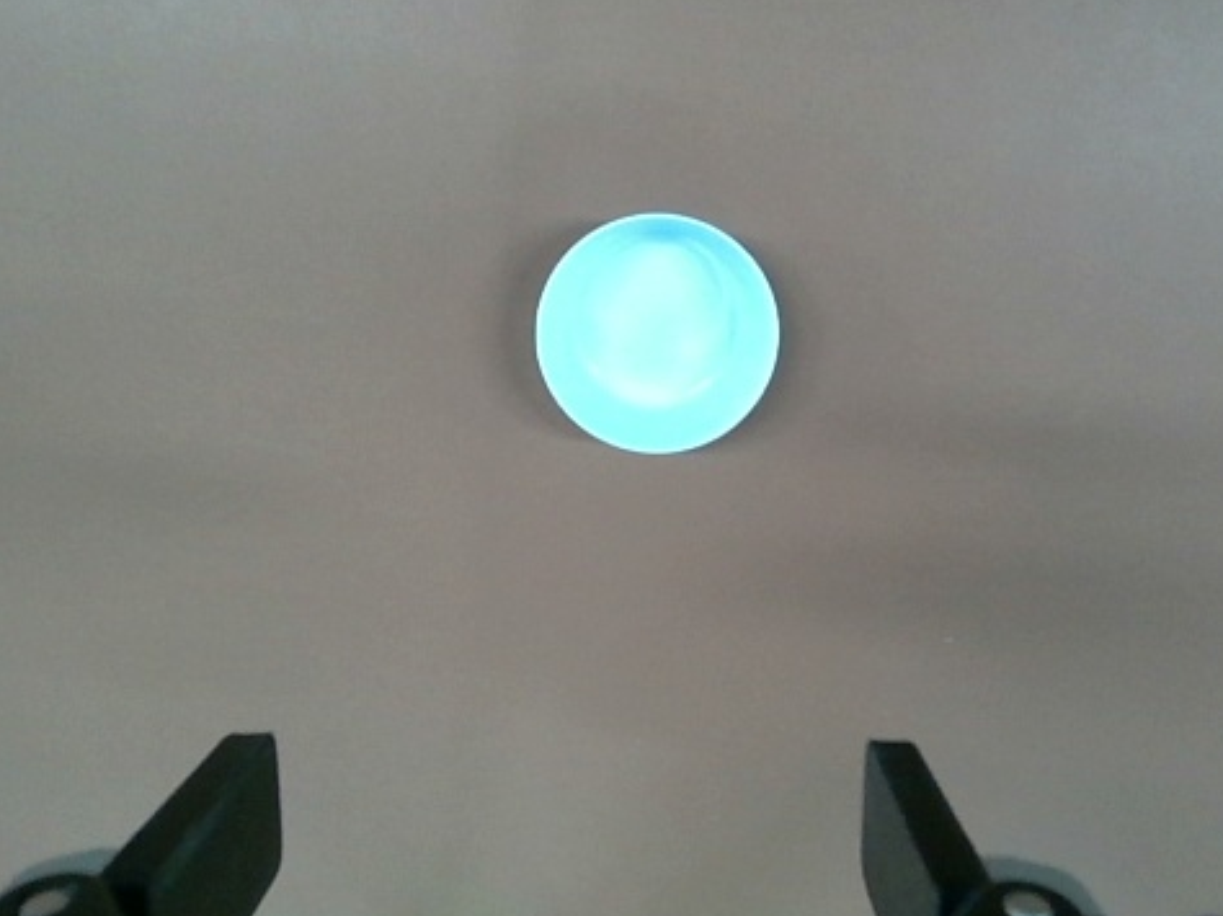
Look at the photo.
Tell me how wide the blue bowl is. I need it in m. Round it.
0.12 m

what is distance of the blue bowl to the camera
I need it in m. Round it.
0.52 m

